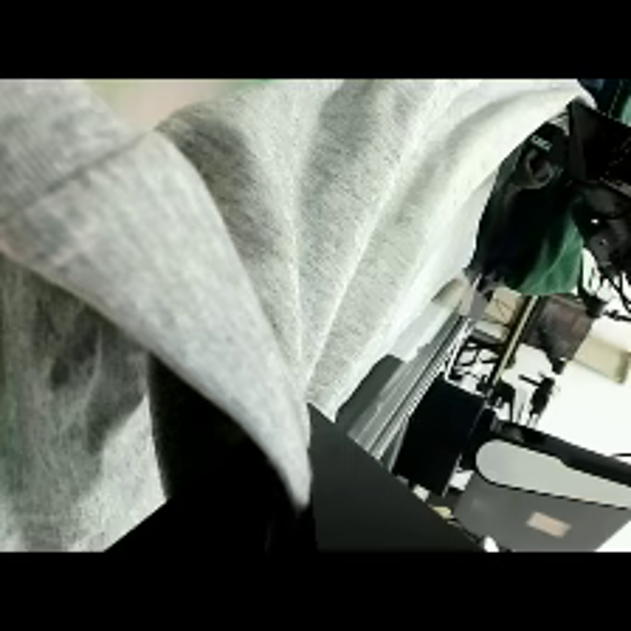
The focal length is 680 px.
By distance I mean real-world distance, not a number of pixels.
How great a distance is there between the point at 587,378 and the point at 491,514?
1968mm

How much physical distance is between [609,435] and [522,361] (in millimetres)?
533

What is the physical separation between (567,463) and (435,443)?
149mm

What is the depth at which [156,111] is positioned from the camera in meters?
0.207

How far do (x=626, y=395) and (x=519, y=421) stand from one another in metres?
0.621

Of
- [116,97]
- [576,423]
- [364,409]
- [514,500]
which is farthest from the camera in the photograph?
[576,423]

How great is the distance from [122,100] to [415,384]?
680 mm

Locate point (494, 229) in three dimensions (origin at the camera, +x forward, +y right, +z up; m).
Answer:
(0.877, 0.260, 0.125)

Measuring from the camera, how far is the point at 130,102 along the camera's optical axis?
0.196m

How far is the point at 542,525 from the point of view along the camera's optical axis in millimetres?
1696

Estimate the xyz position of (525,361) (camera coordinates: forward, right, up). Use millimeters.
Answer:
(3443, 1177, -183)

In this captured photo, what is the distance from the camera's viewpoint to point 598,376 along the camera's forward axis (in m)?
3.476

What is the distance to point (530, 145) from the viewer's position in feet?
2.552

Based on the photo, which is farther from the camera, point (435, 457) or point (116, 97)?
point (435, 457)

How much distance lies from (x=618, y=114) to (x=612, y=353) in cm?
297.6

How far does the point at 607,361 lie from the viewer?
3458 mm

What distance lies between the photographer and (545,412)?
3.328m

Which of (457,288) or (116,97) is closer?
(116,97)

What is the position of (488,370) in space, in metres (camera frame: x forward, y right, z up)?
(3.267, 0.940, -0.214)

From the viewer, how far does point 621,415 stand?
10.993 ft

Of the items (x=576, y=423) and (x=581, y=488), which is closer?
(x=581, y=488)

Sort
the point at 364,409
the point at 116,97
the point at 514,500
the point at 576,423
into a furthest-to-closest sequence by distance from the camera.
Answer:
the point at 576,423
the point at 514,500
the point at 364,409
the point at 116,97

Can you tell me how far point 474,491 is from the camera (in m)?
1.760
